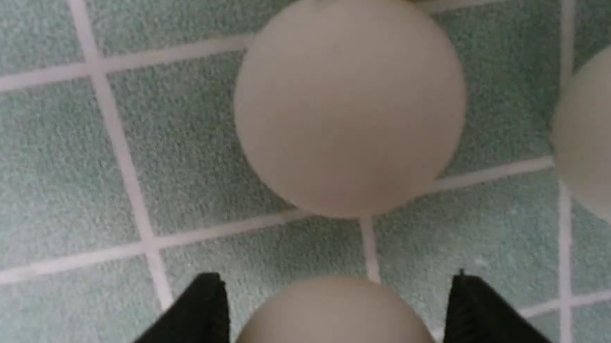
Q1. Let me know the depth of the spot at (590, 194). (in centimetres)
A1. Approximately 11.9 centimetres

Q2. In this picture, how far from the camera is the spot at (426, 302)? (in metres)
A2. Approximately 0.153 metres

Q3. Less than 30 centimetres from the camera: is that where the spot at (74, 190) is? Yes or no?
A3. Yes

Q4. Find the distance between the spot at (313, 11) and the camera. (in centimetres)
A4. Approximately 10.7 centimetres

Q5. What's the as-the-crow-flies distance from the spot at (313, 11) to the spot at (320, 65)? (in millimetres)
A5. Approximately 10 millimetres

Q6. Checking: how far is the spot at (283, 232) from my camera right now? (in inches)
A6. Approximately 5.5 inches

